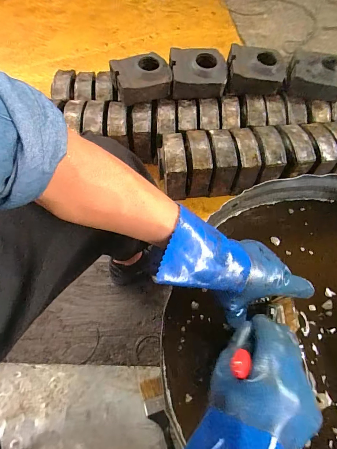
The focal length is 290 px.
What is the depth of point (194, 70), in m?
0.95
